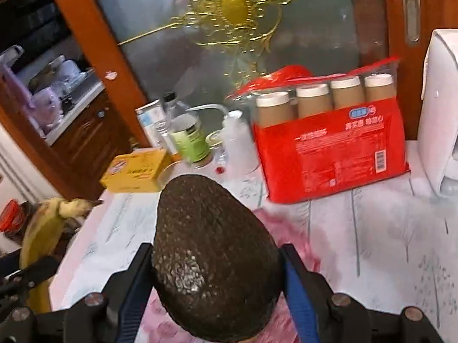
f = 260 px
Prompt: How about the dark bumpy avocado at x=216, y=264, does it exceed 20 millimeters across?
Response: yes

